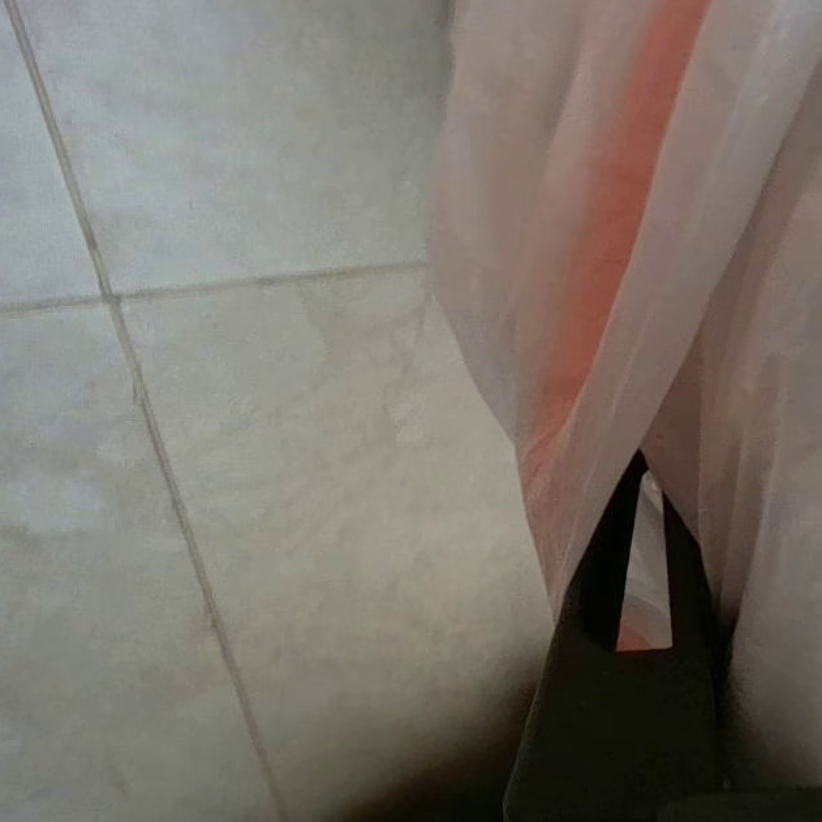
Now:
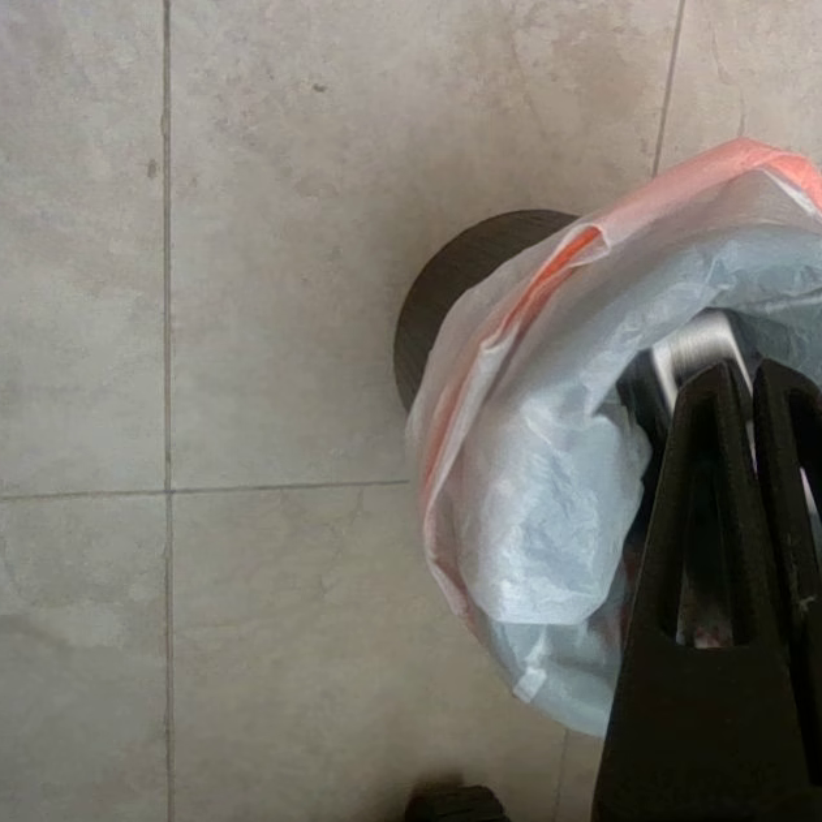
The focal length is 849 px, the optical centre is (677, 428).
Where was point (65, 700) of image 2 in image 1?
[56, 601]
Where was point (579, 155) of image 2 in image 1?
out of view
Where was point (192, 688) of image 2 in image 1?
[232, 570]
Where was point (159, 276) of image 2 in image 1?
out of view
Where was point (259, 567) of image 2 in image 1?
[290, 402]
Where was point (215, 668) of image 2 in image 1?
[259, 543]
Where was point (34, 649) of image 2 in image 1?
out of view
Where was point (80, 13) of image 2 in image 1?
out of view
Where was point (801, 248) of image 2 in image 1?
out of view
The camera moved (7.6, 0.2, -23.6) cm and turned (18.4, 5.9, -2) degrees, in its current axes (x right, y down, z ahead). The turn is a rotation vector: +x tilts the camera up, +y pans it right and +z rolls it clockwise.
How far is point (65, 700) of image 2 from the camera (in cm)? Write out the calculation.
Match in image 1: (56, 601)
Lens distortion: small
Without the rotation = (56, 601) rotated by (-18.4, -5.9, 2) degrees = (-201, 920)
Parallax in x = -201 - 65 = -266 px
Pixels from centre = -201 - 677 = -878 px
Depth = (focal length · move right - pixels from centre · move ahead) / parallax = (849 · 7.6 - (-878) · (-23.6)) / (-266) = (6452.4 - 20720.8) / (-266) = -14268.4 / (-266) = 53.6 cm
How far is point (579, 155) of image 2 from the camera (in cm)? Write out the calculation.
Match in image 1: out of view, so can't triangulate
Depth ≈ 57.7 cm
